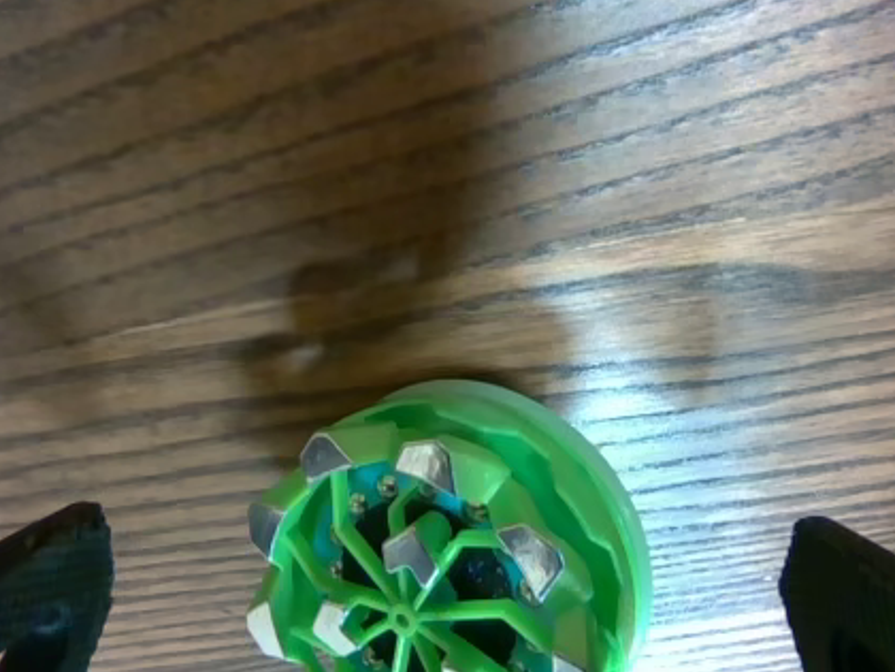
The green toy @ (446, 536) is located 12mm from the end effector's fingertips.
